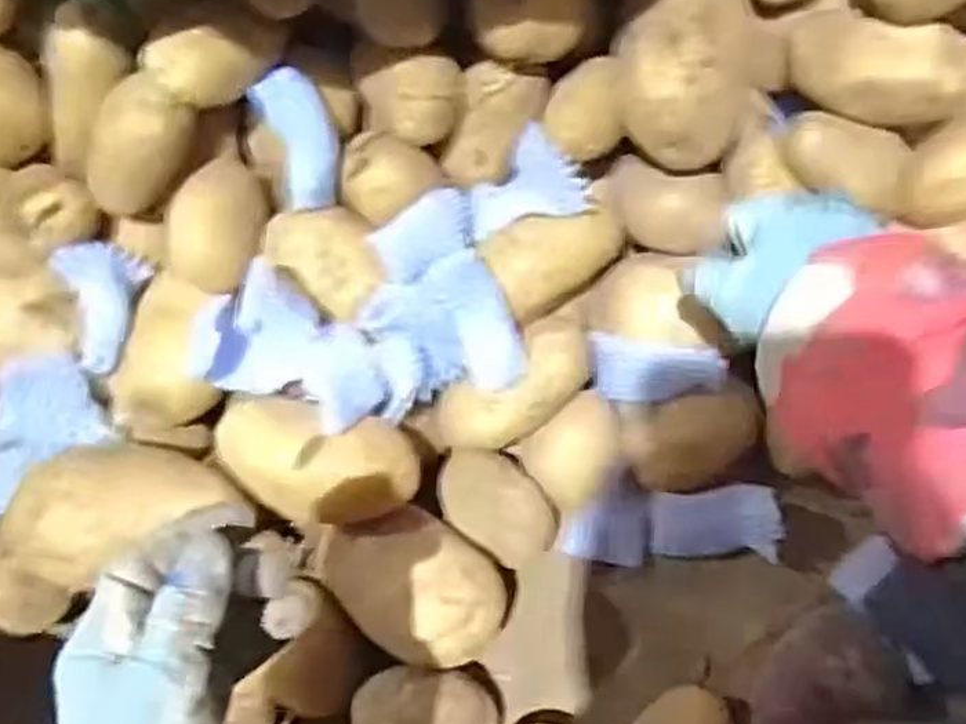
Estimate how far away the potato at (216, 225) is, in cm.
63.9
